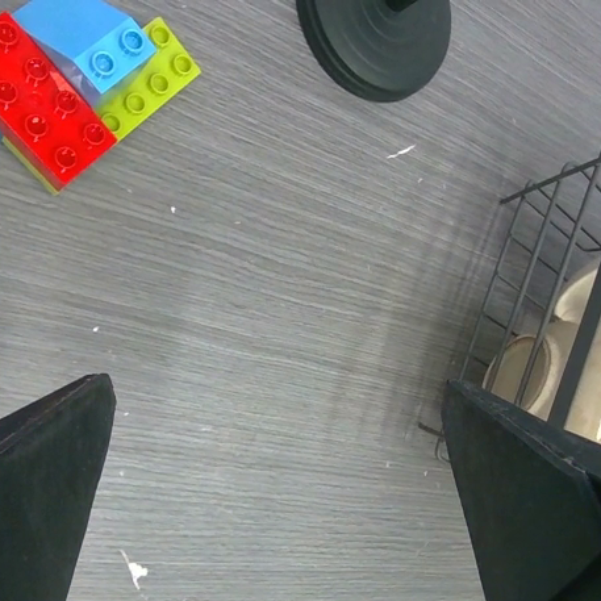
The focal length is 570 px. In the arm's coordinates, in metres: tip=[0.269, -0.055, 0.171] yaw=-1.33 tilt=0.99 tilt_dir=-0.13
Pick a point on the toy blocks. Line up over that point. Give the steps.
Toy blocks: at (65, 92)
Going straight down, the gripper lands at: (126, 357)
Offset right in the image ≈ -0.037 m
Offset up in the image ≈ 0.112 m
Image right, in the arm's axes = (cos(yaw), sin(yaw)) = (cos(-1.33), sin(-1.33)) = (0.238, -0.971)
Image up, in the arm's axes = (-sin(yaw), cos(yaw)) = (0.971, 0.238)
Move = offset right · image right + offset up · image up = -0.037 · (0.238, -0.971) + 0.112 · (0.971, 0.238) = (0.100, 0.063) m
Goal = tip + move = (0.269, -0.055) + (0.100, 0.063) = (0.369, 0.008) m
Distance to move = √(0.100² + 0.063²) = 0.118 m
Lined up already (within 0.02 m)? 0.118 ≥ 0.02, so no
